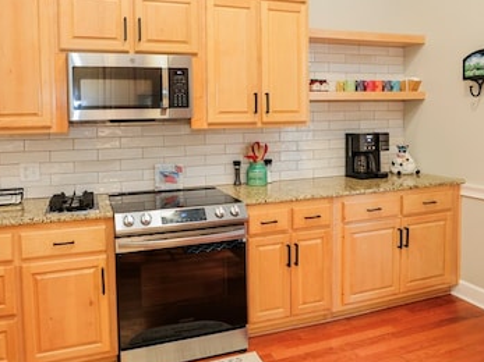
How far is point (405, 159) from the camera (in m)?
3.439
